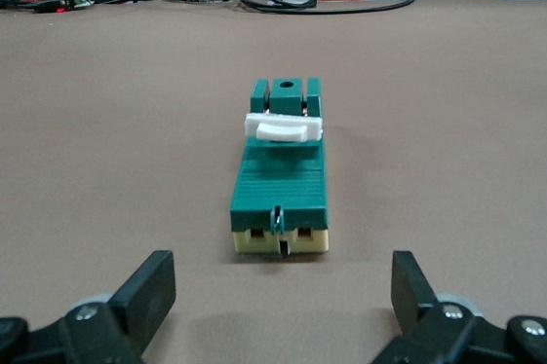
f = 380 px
how wide the load switch at pixel (281, 176) is? No need to be exact.
Somewhere near 43 mm.
Tell me the distance between the camera and the load switch at pixel (281, 176). No need to be exact.
Depth: 183 mm.
